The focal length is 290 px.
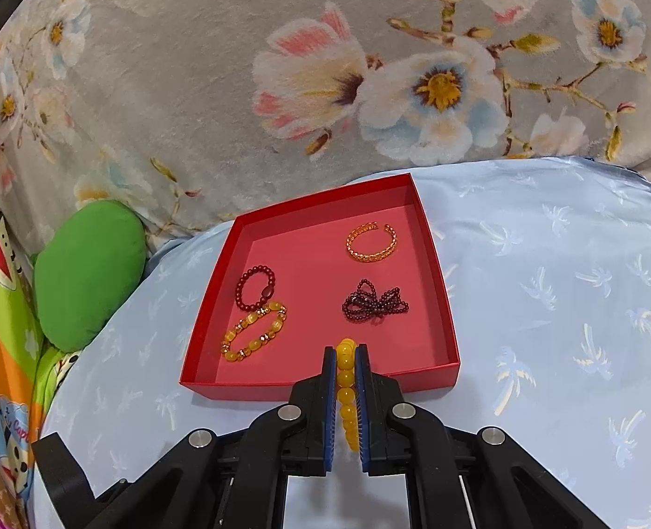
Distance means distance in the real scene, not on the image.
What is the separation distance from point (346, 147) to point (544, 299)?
13.55 inches

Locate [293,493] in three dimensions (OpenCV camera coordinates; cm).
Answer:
(-2.8, 17.1, 16.6)

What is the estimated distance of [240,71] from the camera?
0.32 meters

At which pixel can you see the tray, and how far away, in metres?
(311,344), 0.269 metres

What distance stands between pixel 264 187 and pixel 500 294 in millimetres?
411

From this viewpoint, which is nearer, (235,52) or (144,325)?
(235,52)

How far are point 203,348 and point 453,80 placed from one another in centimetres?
44.9

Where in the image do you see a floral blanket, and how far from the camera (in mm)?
[344,88], 342 mm

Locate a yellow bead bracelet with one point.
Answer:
[345, 386]

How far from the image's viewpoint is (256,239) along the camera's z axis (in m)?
0.41

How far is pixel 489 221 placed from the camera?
0.956 ft

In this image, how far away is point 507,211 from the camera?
28.7cm

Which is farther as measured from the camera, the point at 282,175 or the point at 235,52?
the point at 282,175

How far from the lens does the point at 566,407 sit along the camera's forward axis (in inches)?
5.54

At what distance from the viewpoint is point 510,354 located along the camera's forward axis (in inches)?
7.65

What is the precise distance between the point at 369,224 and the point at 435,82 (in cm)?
22.1

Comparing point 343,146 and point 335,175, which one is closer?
point 343,146

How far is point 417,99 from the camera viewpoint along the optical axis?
341 mm

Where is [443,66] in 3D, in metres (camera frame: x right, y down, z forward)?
(0.147, -0.264, 0.289)

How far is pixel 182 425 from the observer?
0.24 meters
